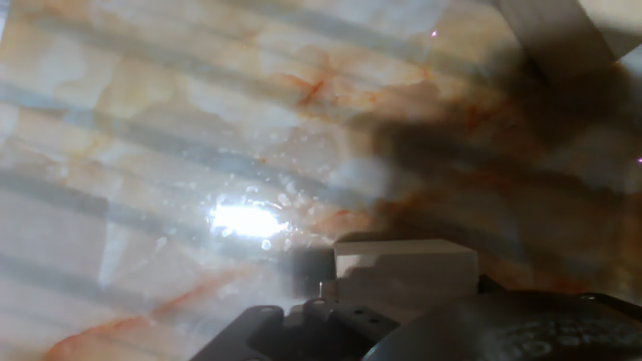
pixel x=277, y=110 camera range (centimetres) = 25.6
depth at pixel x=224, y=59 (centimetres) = 25.5
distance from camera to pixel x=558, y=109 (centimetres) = 26.2
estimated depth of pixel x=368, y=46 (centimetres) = 25.8
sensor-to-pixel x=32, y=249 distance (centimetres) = 24.9
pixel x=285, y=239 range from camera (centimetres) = 25.5
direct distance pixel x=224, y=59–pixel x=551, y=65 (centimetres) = 18.0
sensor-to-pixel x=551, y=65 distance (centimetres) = 24.9
